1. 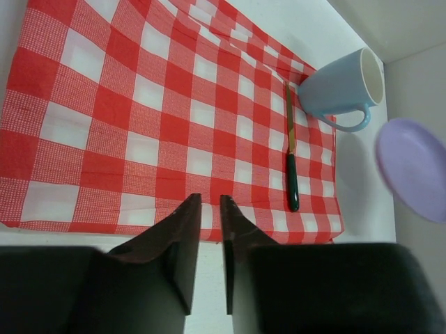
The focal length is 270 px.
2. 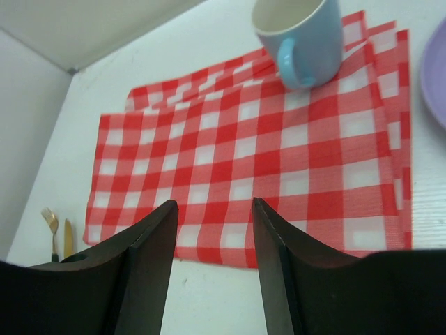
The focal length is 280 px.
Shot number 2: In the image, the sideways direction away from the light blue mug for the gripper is left.
